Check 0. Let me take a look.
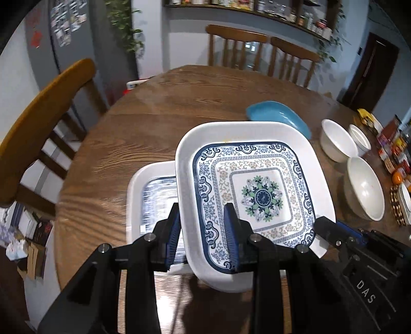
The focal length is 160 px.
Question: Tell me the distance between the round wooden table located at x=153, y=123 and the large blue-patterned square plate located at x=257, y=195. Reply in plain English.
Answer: roughly 23.2 cm

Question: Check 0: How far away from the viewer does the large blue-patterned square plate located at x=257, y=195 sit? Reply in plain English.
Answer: It's roughly 14.1 cm from the lens.

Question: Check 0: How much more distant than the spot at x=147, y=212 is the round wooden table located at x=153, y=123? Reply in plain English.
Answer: 10.0 cm more distance.

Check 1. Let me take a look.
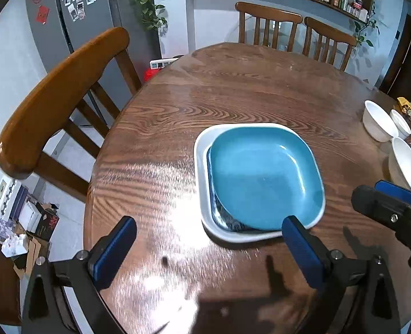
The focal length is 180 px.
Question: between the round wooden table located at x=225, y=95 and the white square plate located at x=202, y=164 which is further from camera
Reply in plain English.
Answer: I'd go with the round wooden table.

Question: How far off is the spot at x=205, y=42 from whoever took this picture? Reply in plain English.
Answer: Estimated at 113.7 cm.

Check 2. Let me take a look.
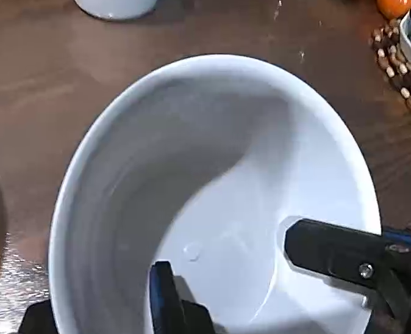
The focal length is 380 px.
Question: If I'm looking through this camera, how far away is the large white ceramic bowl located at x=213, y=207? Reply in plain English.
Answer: That's 14.3 cm.

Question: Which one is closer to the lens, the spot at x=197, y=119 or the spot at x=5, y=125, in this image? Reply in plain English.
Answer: Should be the spot at x=197, y=119.

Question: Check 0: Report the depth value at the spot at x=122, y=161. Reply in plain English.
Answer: Approximately 22.9 cm.

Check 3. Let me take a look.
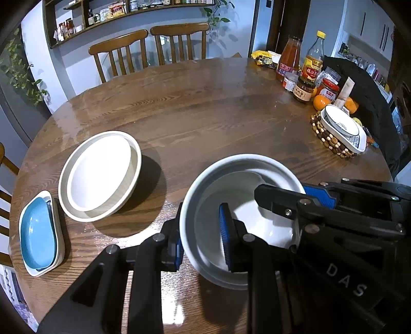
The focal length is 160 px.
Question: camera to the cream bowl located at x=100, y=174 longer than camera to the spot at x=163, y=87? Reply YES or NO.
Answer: NO

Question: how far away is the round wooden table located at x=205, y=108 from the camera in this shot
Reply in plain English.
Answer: It's roughly 32.1 cm from the lens.

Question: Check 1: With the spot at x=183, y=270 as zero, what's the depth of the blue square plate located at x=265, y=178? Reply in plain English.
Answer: Something like 4.2 cm.

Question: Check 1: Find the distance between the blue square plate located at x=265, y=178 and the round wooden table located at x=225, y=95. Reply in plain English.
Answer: It comes to 18.2 cm.

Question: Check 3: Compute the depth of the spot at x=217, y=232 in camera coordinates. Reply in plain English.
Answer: It's 11.3 cm away.

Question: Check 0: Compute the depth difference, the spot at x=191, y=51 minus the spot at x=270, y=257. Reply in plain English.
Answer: The gap is 96.9 cm.

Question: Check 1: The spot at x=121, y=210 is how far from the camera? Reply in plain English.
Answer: Roughly 18.8 cm from the viewpoint.

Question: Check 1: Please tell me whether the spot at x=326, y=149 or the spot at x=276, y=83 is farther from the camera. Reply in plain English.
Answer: The spot at x=276, y=83 lies farther out.

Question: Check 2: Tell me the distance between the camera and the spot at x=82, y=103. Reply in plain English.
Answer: 22.3 cm or so.

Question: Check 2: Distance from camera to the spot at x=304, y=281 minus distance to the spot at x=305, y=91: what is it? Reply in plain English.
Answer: It's 2.1 cm deeper.

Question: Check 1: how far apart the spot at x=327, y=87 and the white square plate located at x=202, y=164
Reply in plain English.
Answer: It comes to 41.4 cm.

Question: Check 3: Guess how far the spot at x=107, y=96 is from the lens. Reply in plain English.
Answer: Looks like 36.6 cm.

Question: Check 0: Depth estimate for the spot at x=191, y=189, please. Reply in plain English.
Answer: Around 13.5 cm.

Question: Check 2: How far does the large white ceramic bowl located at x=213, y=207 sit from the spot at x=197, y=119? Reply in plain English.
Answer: approx 3.6 cm

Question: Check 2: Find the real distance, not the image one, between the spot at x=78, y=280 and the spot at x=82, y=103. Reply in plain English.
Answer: That's roughly 15.8 cm.

